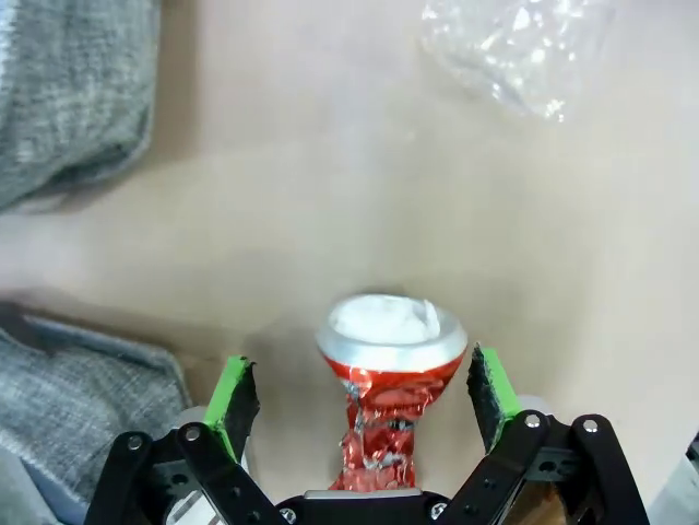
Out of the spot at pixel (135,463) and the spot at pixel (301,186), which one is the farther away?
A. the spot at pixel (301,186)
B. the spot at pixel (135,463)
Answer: A. the spot at pixel (301,186)
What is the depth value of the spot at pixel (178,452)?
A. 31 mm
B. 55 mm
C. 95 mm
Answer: C. 95 mm
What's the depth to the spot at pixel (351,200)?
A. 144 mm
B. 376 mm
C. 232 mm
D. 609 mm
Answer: A. 144 mm
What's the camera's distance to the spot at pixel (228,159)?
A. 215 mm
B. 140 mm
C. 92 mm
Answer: B. 140 mm
